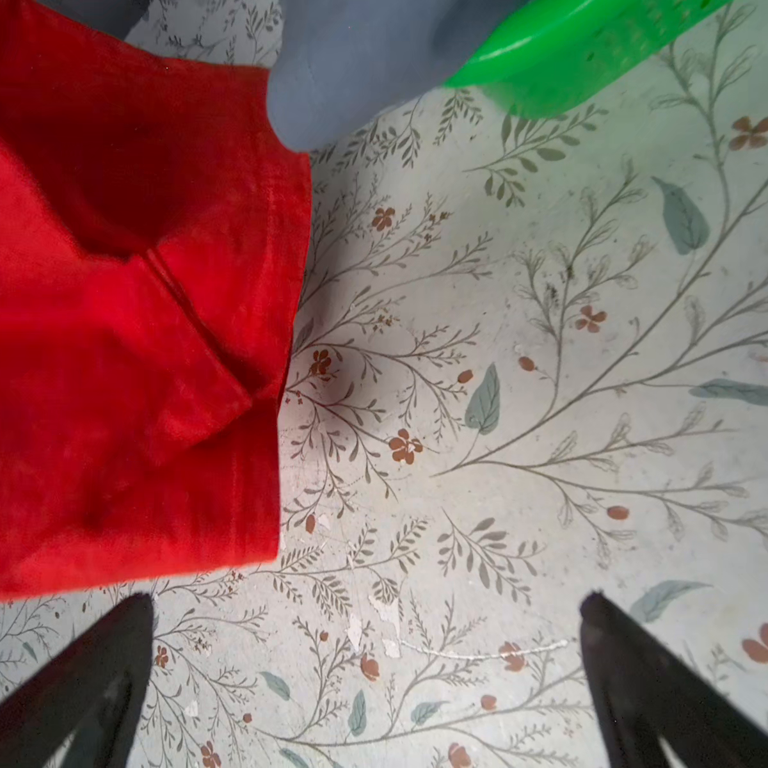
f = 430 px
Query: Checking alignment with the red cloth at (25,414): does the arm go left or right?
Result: left
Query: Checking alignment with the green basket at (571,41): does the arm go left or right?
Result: right
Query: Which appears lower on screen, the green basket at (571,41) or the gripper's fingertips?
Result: the gripper's fingertips
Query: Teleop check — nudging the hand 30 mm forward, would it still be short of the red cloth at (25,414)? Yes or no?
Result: yes
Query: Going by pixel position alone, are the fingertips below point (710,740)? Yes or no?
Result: no
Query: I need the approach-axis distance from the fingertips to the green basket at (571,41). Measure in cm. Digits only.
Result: 9.2
